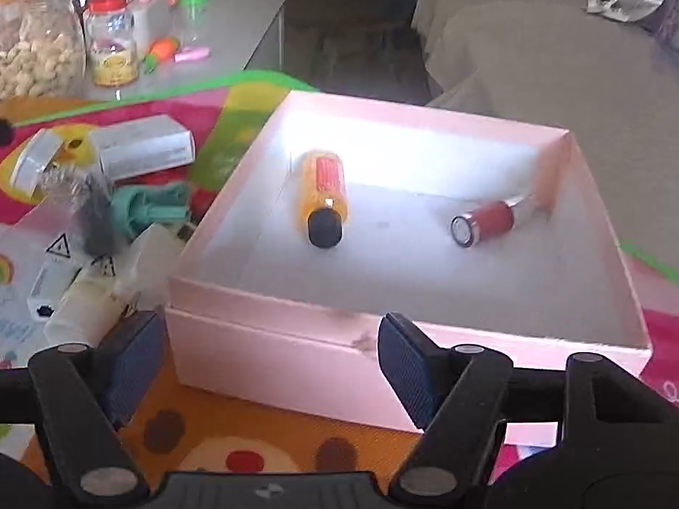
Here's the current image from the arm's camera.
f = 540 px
<question>If the pink box near (407, 119) were slid to the red cylinder, which way would it move in the image, down or up?</question>
<answer>down</answer>
<question>To bring the orange bottle near (324, 192) to the white-capped bottle near (44, 159), is the motion to the right or to the left in the image?</question>
<answer>left</answer>
<question>Which way along the image's horizontal axis does the red cylinder need to go to meet the orange bottle near (324, 192)? Reply with left or right.</question>
<answer>left</answer>
<question>In the camera view, which way is the white-capped bottle near (44, 159) from the pink box near (407, 119): left or right?</question>
<answer>left</answer>
